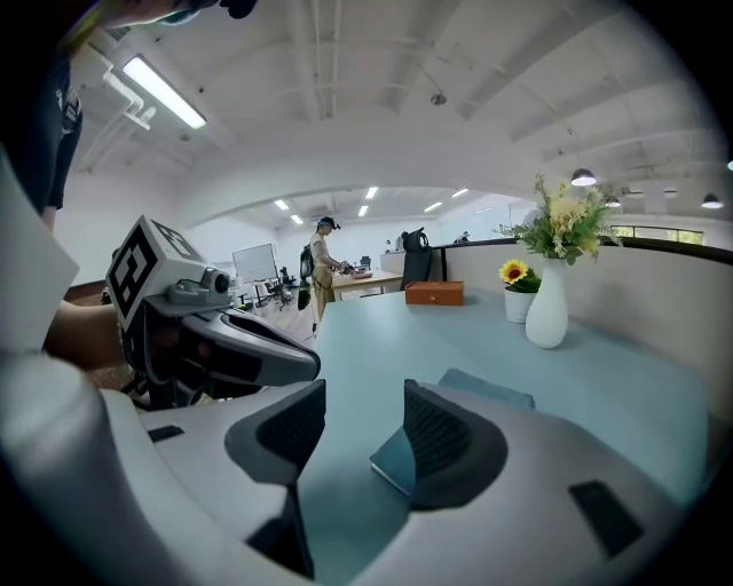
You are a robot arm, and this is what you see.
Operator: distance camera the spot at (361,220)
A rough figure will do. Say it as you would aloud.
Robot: Seventeen feet
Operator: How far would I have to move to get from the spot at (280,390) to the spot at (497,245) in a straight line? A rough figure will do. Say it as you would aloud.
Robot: Three feet
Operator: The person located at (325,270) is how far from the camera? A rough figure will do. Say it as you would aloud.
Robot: Seven feet
